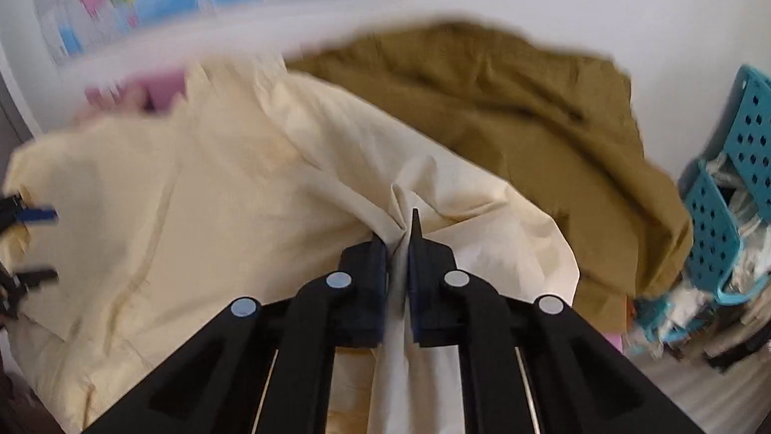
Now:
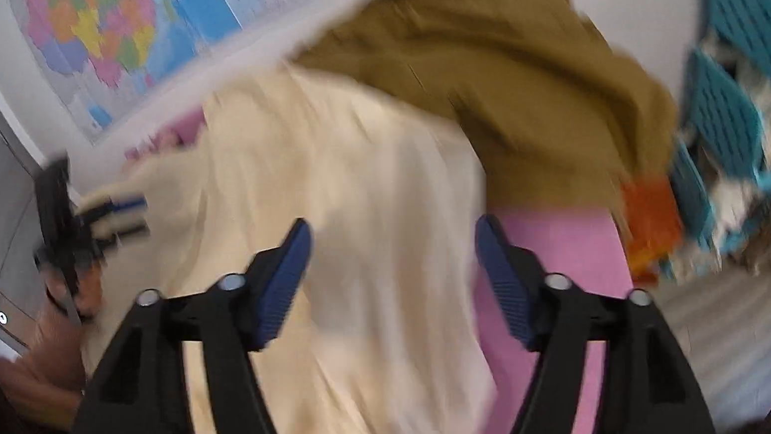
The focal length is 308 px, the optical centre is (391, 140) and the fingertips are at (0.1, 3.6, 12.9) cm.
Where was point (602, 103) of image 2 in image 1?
[642, 224]
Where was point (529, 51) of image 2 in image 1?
[591, 146]
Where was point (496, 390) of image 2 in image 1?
out of view
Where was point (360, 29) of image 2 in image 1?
[418, 56]
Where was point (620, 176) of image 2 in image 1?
[630, 296]
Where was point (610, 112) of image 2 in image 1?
[645, 235]
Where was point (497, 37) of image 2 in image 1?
[562, 120]
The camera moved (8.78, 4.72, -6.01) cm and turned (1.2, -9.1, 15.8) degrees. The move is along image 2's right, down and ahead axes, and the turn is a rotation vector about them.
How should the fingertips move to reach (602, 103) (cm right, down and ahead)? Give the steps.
Match in image 1: (642, 224)
Lens distortion: too large to triangulate
Depth by eye ≈ 21.8 cm
Right of the camera ≈ 18.2 cm
Down from the camera ≈ -3.2 cm
Offset = (right, down, depth) - fingertips = (18.2, -3.2, 21.8) - (0.1, 3.6, 12.9) = (18.1, -6.8, 8.9) cm
Between the fingers? no
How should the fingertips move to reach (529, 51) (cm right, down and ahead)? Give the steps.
Match in image 1: (591, 146)
Lens distortion: too large to triangulate
Depth by eye ≈ 24.4 cm
Right of the camera ≈ 12.2 cm
Down from the camera ≈ -7.9 cm
Offset = (right, down, depth) - fingertips = (12.2, -7.9, 24.4) - (0.1, 3.6, 12.9) = (12.1, -11.5, 11.5) cm
Between the fingers? no
